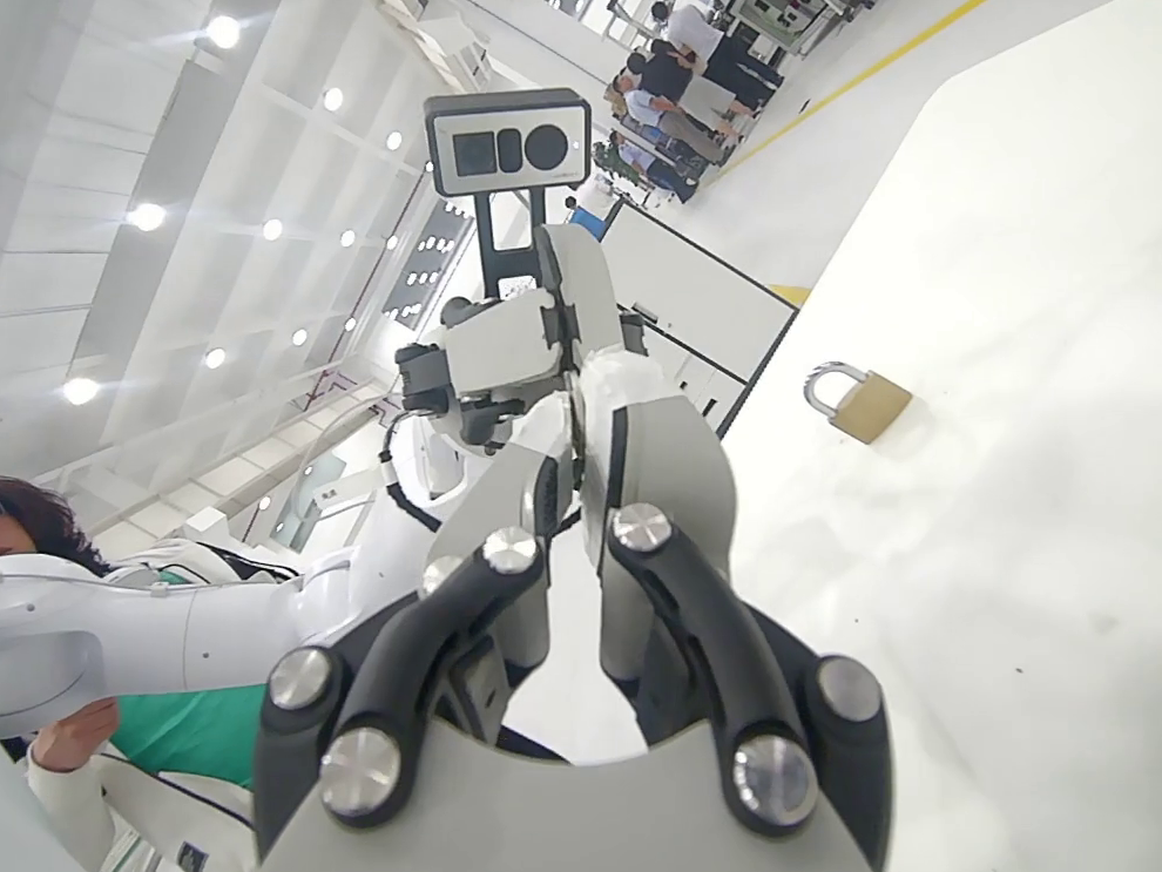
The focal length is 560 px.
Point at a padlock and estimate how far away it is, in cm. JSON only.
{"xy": [878, 400], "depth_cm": 35.9}
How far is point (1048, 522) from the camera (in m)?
0.228
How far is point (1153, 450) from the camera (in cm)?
20.1
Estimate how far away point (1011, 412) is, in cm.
27.5
